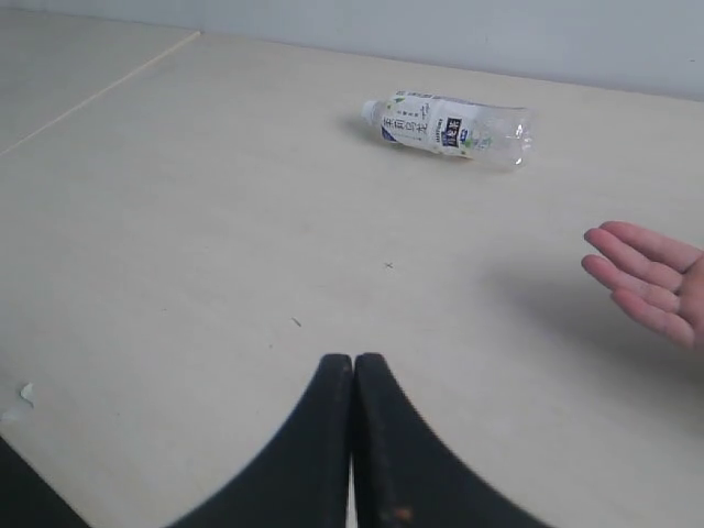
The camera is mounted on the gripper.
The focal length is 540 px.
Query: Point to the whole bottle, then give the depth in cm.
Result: (x=449, y=124), 58.4 cm
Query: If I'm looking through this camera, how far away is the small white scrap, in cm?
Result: 50.2 cm
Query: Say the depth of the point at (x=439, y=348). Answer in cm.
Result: 45.5 cm
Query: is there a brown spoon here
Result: no
